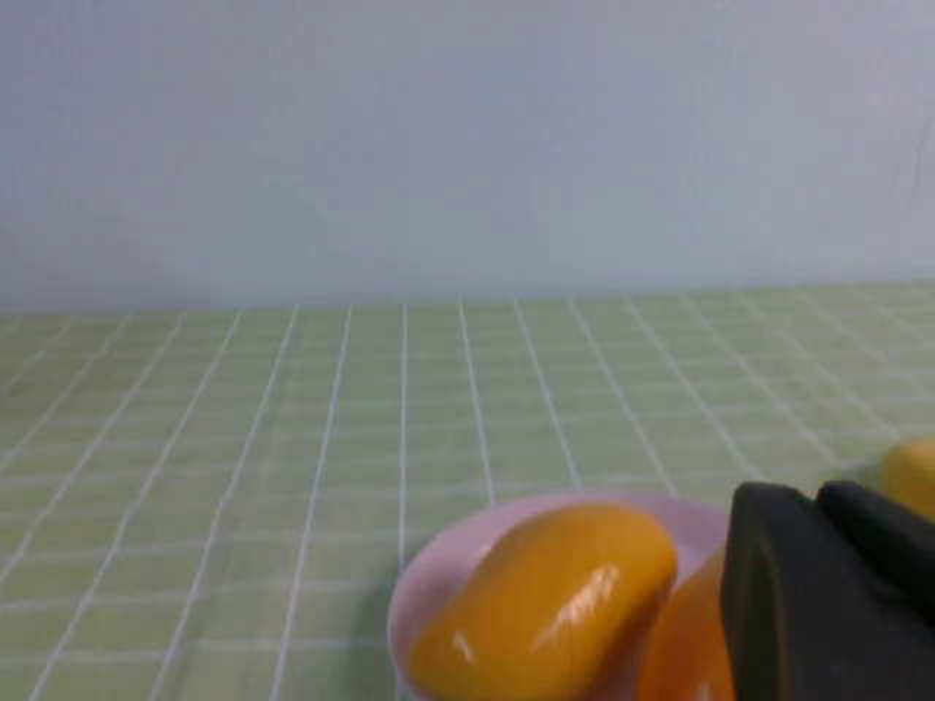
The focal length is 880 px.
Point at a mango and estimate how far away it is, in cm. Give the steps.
Location: (552, 612)
Edge pixels: (482, 558), (616, 671)
Apparent size = √((616 − 482)² + (671 − 558)²) = 175 px
Physical size ≈ 6.1 cm
Depth = focal length × physical size ÷ apparent size = 880 × 6.1 ÷ 175 = 30.7 cm
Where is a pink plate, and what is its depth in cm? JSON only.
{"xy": [446, 561], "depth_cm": 38.7}
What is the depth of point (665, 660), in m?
0.282
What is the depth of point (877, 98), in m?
0.687
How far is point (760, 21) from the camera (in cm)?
65.7
